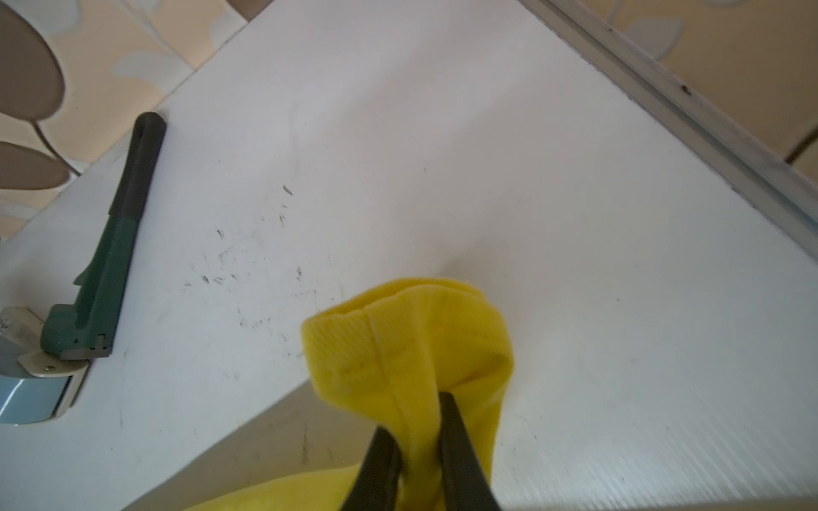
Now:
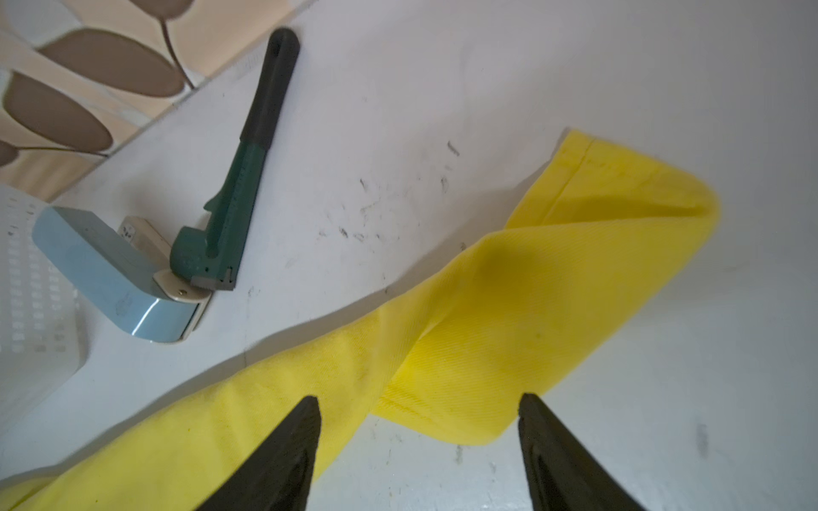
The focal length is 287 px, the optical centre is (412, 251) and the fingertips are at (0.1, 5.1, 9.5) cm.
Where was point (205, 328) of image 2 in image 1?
[84, 399]
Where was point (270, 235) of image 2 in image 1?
[145, 296]
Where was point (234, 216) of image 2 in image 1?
[105, 285]
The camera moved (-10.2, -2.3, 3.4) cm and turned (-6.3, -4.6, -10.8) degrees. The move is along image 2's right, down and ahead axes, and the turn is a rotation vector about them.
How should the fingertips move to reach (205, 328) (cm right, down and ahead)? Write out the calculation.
Same point in image 1: (84, 399)
Lens distortion: small
Corrected for the turn = (84, 399) rotated by (6.3, 4.6, 10.8) degrees = (127, 298)
Shift in x = 127 − 205 = -78 px
Pixels from centre = 127 − 412 = -285 px
Depth = (focal length × move right − pixels from centre × move ahead) / shift = (287 × (-10.2) − (-285) × 3.4) / (-78) = (-2927.4 − (-969)) / (-78) = -1958.4 / (-78) = 25.1 cm
Right of the camera ≈ -18.3 cm
Down from the camera ≈ 6.3 cm
From the fingertips = (right, down, depth) − fingertips = (-18.3, 6.3, 25.1) − (0.1, 5.1, 9.5) = (-18.4, 1.2, 15.6) cm
Is that point where the fingertips would close? no
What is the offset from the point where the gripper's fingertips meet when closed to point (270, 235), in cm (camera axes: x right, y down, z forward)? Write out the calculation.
Same point in image 1: (145, 296)
Lens distortion: small
Corrected for the turn = (145, 296) rotated by (6.3, 4.6, 10.8) degrees = (185, 217)
Shift in x = 185 − 270 = -85 px
Pixels from centre = 185 − 412 = -227 px
Depth = (focal length × move right − pixels from centre × move ahead) / shift = (287 × (-10.2) − (-227) × 3.4) / (-85) = (-2927.4 − (-771.8)) / (-85) = -2155.6 / (-85) = 25.4 cm
Right of the camera = (x − centre x) × depth / focal length = (270 − 412) × 25.4 / 287 = -12.6 cm
Down from the camera = (y − centre y) × depth / focal length = (235 − 251) × 25.4 / 287 = -1.4 cm
From the fingertips = (right, down, depth) − fingertips = (-12.6, -1.4, 25.4) − (0.1, 5.1, 9.5) = (-12.7, -6.5, 15.9) cm
Is that point where the fingertips would close? no
